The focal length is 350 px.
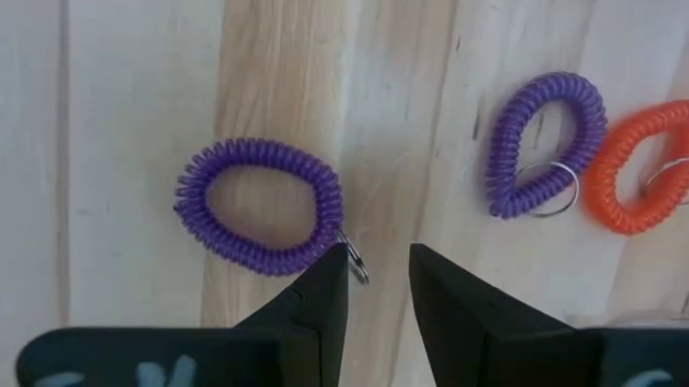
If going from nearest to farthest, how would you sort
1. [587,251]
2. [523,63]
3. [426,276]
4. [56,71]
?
[426,276] → [56,71] → [523,63] → [587,251]

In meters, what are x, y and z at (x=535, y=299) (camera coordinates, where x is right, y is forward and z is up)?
(0.083, 0.151, -0.045)

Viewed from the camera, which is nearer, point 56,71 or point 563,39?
point 56,71

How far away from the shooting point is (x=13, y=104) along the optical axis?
10.6cm

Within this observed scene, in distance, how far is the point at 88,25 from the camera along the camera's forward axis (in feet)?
0.345

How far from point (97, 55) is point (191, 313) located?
3.60 inches

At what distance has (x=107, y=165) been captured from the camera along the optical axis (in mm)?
113

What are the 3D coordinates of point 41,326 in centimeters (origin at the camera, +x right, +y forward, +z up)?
(-10.5, 12.0, -4.5)

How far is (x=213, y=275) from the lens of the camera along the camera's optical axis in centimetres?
12.6

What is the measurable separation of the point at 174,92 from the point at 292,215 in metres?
0.056

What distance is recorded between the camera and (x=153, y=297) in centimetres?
12.4

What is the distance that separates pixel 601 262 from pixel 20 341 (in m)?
0.229

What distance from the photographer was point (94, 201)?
11.5 centimetres

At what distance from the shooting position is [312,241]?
0.125 metres

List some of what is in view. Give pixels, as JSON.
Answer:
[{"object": "small metal ring", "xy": [357, 267]}]

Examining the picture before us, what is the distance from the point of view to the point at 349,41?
0.118 metres

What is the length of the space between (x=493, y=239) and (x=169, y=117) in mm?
129

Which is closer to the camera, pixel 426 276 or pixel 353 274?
pixel 426 276
